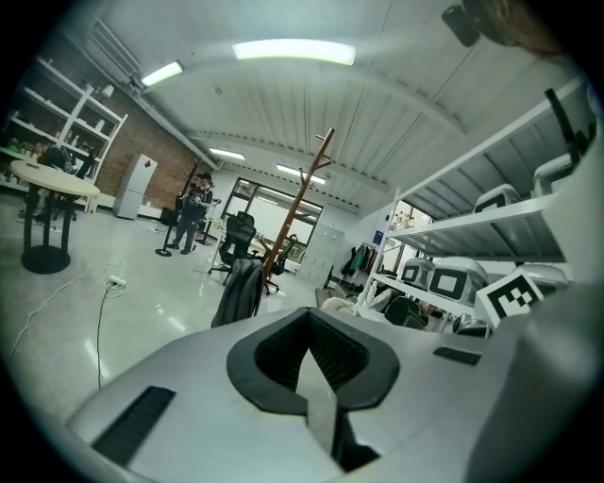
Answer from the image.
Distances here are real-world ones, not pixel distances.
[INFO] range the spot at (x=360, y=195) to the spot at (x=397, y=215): 8.9 ft
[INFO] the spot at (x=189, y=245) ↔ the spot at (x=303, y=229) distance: 10.7 ft
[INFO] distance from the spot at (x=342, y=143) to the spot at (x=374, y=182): 3.5 ft
